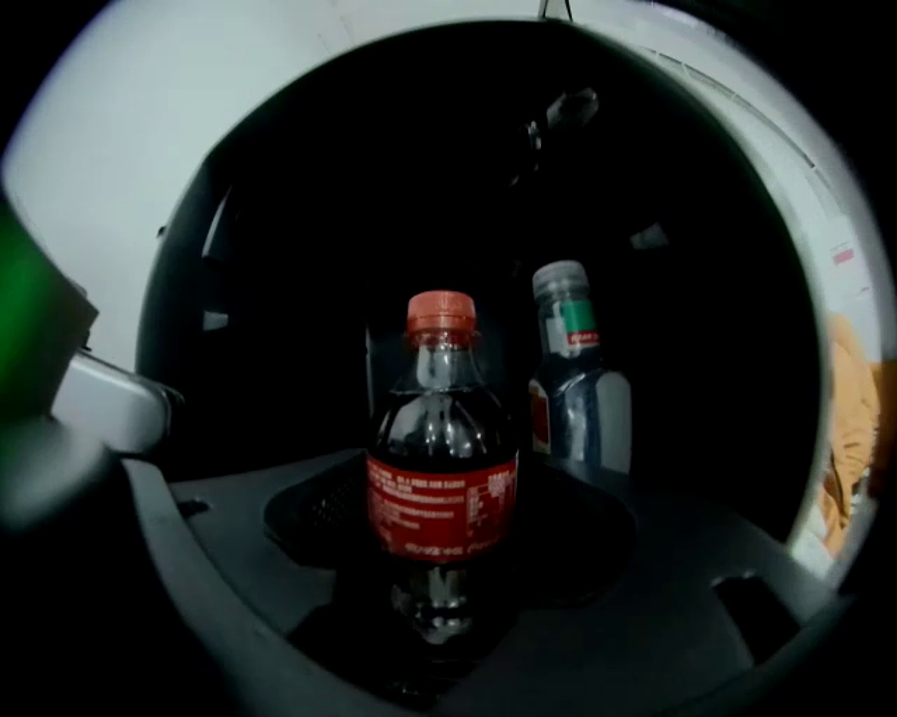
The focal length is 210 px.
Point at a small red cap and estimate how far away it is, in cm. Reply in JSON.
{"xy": [430, 310], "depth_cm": 7.4}
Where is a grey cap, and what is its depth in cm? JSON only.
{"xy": [555, 277], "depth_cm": 13.2}
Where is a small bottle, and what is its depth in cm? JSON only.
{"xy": [440, 448], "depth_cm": 5.7}
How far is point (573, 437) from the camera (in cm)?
11.0
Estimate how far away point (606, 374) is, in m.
0.115
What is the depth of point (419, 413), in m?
0.064
